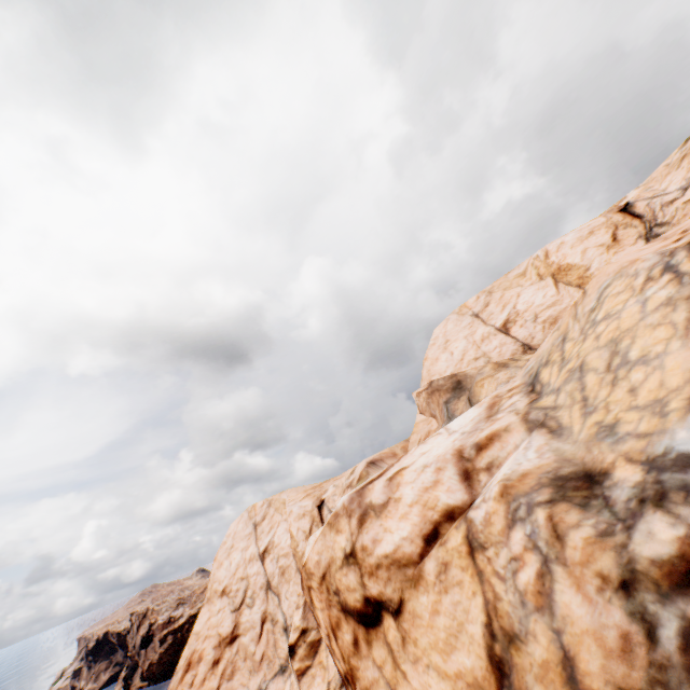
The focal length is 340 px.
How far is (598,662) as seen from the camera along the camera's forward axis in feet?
22.6

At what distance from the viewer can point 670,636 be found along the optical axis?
20.8 feet

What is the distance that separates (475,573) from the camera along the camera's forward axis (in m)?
9.88

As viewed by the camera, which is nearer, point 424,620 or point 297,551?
point 424,620

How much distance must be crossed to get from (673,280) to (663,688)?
917 cm

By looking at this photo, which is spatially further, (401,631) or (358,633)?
(358,633)

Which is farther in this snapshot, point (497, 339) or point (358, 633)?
point (497, 339)

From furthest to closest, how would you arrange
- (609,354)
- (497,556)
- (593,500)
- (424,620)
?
(424,620) → (609,354) → (497,556) → (593,500)

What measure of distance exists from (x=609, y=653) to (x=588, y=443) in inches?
177

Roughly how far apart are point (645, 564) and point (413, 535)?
6.77 m

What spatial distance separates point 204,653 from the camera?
39.4m

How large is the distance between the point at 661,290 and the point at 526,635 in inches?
383

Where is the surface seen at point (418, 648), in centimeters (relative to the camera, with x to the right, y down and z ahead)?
(231, 950, 1080)

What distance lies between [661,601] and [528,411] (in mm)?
6043

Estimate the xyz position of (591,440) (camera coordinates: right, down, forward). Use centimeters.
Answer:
(669, 259, 937)

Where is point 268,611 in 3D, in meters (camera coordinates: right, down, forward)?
(-8.33, 29.25, 37.81)

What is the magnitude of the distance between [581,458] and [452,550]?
4623 millimetres

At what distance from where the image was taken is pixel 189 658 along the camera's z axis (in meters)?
39.8

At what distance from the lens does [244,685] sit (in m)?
35.2

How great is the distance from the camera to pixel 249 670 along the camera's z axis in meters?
35.8

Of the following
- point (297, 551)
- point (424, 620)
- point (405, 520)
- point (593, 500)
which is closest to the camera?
point (593, 500)

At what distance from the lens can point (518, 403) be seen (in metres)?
12.9

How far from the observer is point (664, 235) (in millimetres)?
13844
